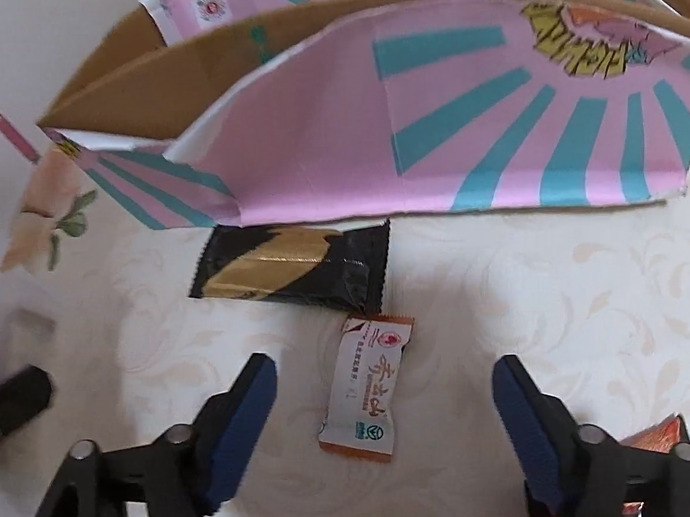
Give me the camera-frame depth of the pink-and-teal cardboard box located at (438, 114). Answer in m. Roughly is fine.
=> 0.11m
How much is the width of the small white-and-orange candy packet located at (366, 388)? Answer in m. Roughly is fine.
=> 0.02m
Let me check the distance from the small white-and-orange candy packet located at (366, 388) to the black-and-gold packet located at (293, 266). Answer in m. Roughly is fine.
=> 0.06m
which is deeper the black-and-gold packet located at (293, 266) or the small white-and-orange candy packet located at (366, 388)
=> the black-and-gold packet
